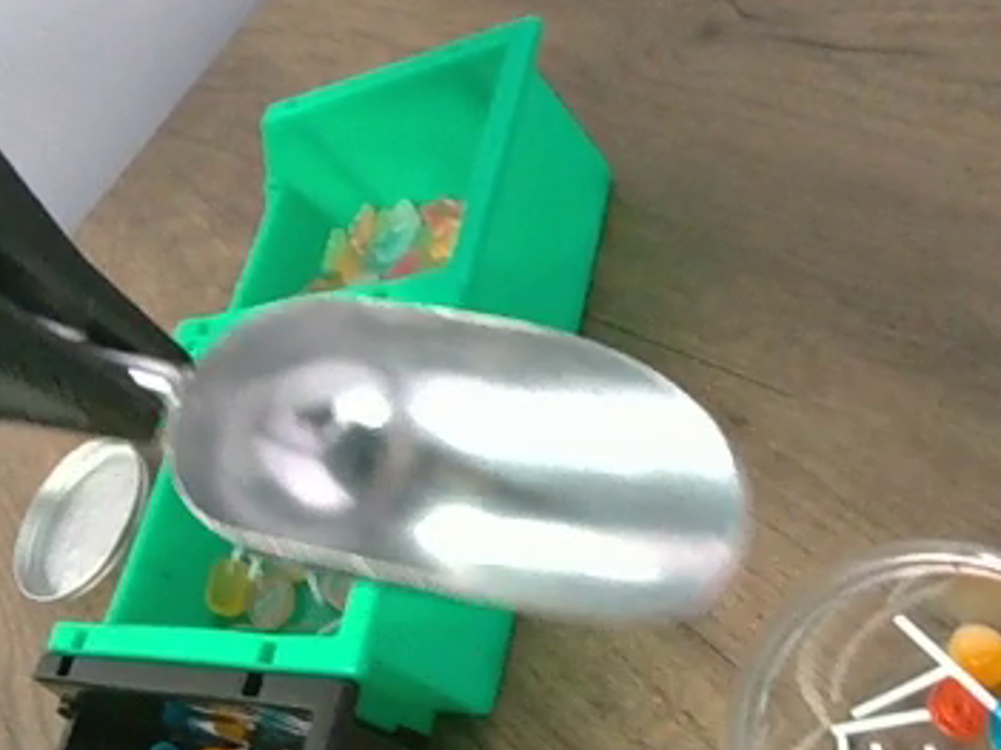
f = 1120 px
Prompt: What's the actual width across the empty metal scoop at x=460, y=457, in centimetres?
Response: approx. 5.8 cm

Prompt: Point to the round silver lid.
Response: x=86, y=520

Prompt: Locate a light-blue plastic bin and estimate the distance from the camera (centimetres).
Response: I don't see any light-blue plastic bin in this image.

